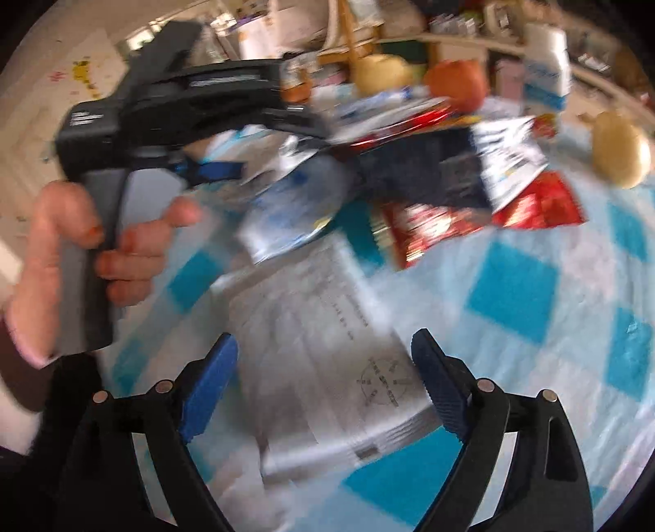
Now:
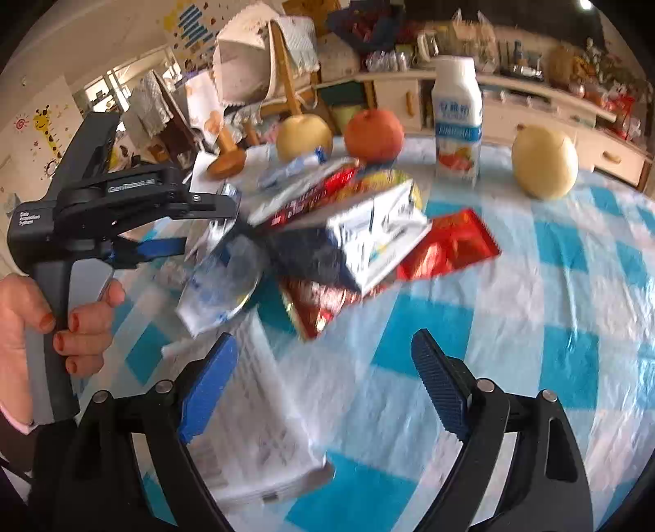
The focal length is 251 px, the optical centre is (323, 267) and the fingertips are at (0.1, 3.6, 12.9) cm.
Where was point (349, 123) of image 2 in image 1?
[429, 71]
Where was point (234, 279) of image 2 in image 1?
[311, 202]
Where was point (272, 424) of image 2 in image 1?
[378, 356]
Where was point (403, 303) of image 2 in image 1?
[495, 251]
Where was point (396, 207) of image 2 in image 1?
[518, 136]
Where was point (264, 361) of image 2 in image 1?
[360, 283]
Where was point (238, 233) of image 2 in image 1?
[320, 154]
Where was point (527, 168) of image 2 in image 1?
[605, 150]
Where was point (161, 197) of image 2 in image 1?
[264, 93]
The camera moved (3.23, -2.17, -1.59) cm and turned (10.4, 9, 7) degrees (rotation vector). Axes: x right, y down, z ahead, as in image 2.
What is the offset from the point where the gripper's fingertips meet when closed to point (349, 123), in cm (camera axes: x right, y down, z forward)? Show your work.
Match in image 1: (429, 71)
Lens distortion: too large to triangulate
Depth ~ 27.8 cm
Right of the camera ~ 3.2 cm
Down from the camera ~ -18.1 cm
Offset = (right, down, depth) - fingertips = (3.2, -18.1, 27.8) - (0.1, 3.6, 12.9) = (3.1, -21.7, 14.9) cm
If I closed now, would that point be between the fingertips? no
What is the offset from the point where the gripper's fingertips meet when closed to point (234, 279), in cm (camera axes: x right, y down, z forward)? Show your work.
Match in image 1: (311, 202)
Lens distortion: too large to triangulate
Depth ~ 20.6 cm
Right of the camera ~ -7.6 cm
Down from the camera ~ 1.0 cm
Offset = (right, down, depth) - fingertips = (-7.6, 1.0, 20.6) - (0.1, 3.6, 12.9) = (-7.7, -2.6, 7.7) cm
If I closed now, would that point be between the fingertips? no
